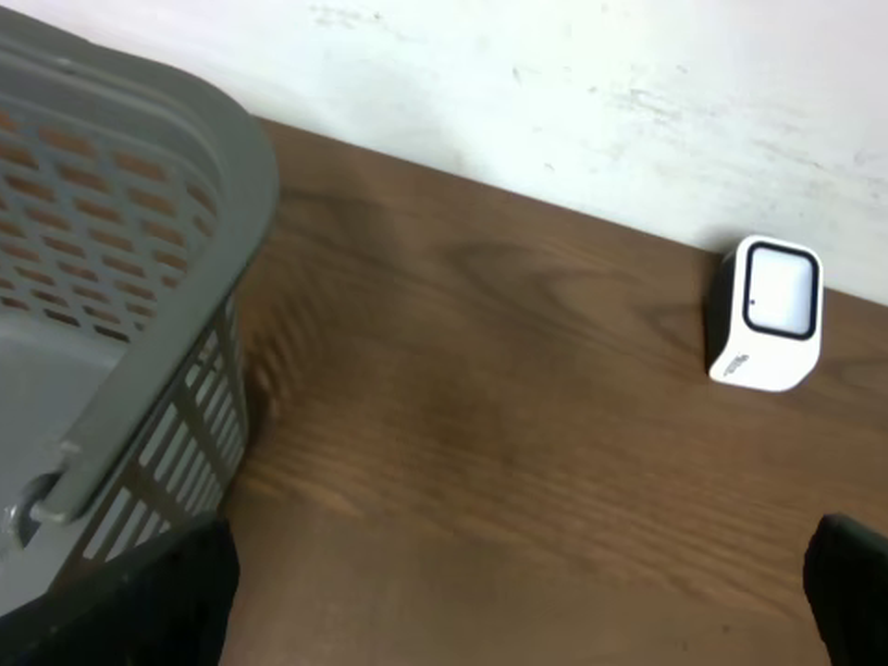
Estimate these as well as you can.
How far in front of the end effector tip, along its axis, is the grey plastic basket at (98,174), in m?
Answer:
0.246 metres
The grey plastic basket sideways from the fingers: how far, in m?
Answer:
left: 0.219 metres
